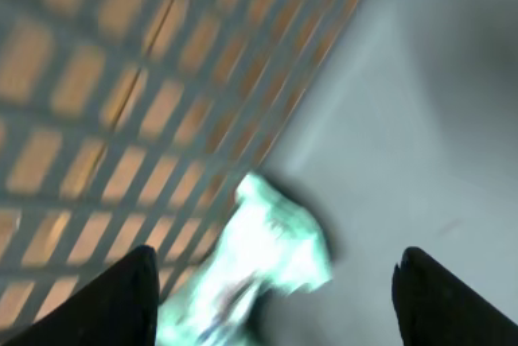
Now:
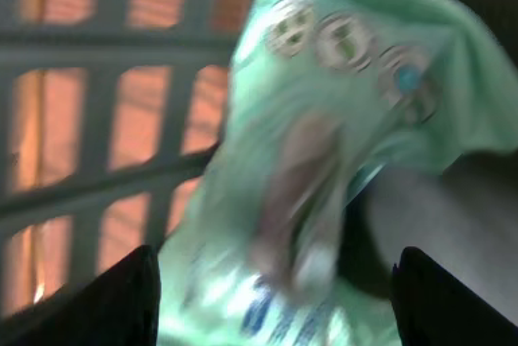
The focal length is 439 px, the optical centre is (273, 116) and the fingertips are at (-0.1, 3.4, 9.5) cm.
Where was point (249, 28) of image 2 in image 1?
[235, 216]
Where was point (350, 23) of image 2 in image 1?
[277, 223]
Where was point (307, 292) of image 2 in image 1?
[229, 328]
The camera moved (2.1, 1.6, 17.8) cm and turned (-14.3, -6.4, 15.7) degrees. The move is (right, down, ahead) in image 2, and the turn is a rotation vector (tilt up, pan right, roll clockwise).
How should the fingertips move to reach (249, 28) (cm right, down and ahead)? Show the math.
Same point in image 1: (235, 216)
Lens distortion: small
With the camera's turn undone = (235, 216) rotated by (14.3, 6.4, -15.7) degrees = (297, 106)
Parallax in y = 106 - 28 = 78 px
Pixels from centre = 106 - 116 = -10 px
Depth = (focal length * move down - pixels from centre * move ahead) / parallax = (439 * 1.6 - (-10) * 17.8) / 78 = (702.4 - (-178)) / 78 = 880.4 / 78 = 11.3 cm
Right of the camera = (x - centre x) * depth / focal length = (249 - 273) * 11.3 / 439 = -0.6 cm
Down from the camera = (y - centre y) * depth / focal length = (28 - 116) * 11.3 / 439 = -2.3 cm
Offset = (right, down, depth) - fingertips = (-0.6, -2.3, 11.3) - (-0.1, 3.4, 9.5) = (-0.5, -5.7, 1.8) cm
If I closed now, would that point be between the fingertips? no
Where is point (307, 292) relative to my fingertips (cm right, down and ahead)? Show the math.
Same point in image 1: (229, 328)
Lens distortion: small
With the camera's turn undone = (229, 328) rotated by (14.3, 6.4, -15.7) degrees = (319, 204)
Parallax in y = 204 - 292 = -88 px
Pixels from centre = 204 - 116 = 88 px
Depth = (focal length * move down - pixels from centre * move ahead) / parallax = (439 * 1.6 - 88 * 17.8) / (-88) = (702.4 - 1566.4) / (-88) = -864 / (-88) = 9.8 cm
Right of the camera = (x - centre x) * depth / focal length = (307 - 273) * 9.8 / 439 = 0.8 cm
Down from the camera = (y - centre y) * depth / focal length = (292 - 116) * 9.8 / 439 = 3.9 cm
Offset = (right, down, depth) - fingertips = (0.8, 3.9, 9.8) - (-0.1, 3.4, 9.5) = (0.9, 0.5, 0.3) cm
If I closed now, would that point be between the fingertips? yes
